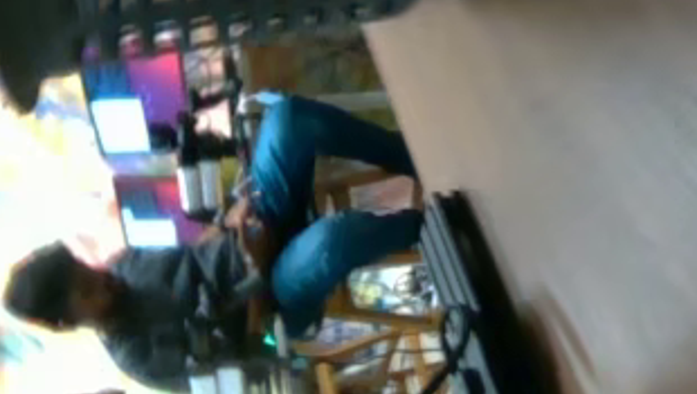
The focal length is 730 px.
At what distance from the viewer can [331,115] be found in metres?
1.71

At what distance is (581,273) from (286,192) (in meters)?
1.42

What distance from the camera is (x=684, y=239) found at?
0.28m

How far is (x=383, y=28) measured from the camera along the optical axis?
67.2 cm

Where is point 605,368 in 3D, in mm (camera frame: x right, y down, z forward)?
(123, 81, 341)

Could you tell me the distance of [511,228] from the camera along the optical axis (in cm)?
43.3

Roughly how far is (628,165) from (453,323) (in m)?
0.20

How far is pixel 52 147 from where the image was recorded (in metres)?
3.16

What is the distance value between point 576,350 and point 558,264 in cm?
4.5

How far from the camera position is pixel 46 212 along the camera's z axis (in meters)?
3.24

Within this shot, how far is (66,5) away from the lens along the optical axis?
1.290 feet

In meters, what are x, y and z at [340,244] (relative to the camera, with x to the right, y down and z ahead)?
(-0.015, 0.102, 1.572)

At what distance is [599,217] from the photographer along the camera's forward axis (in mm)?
337

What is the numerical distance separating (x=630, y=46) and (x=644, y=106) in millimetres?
27

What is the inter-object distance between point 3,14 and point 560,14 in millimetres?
280

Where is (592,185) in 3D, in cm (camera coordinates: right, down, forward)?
(11.5, -0.5, 33.9)

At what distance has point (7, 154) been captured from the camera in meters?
3.15
